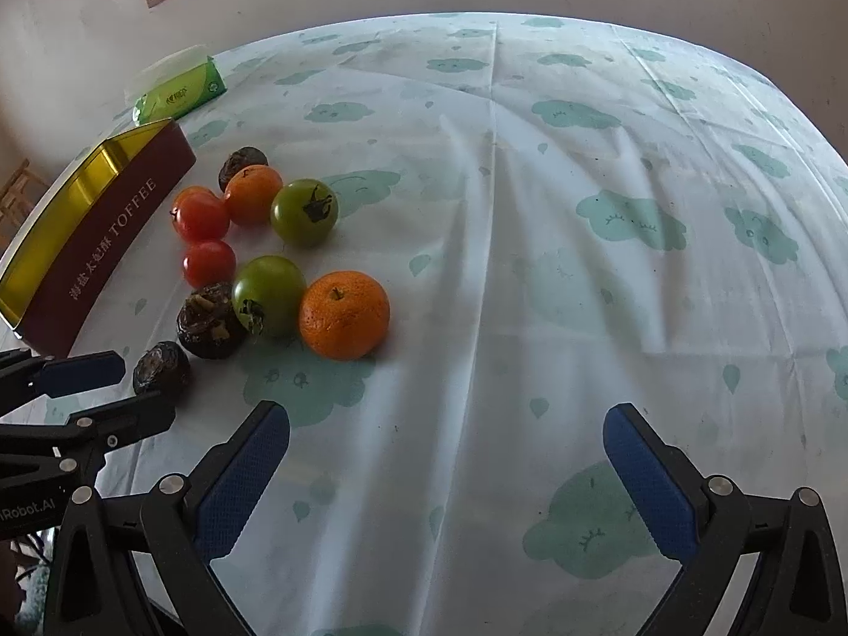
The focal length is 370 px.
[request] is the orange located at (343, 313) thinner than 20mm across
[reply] no
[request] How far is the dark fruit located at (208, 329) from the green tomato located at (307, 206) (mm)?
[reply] 78mm
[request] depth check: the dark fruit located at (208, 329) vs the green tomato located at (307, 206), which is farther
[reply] the green tomato
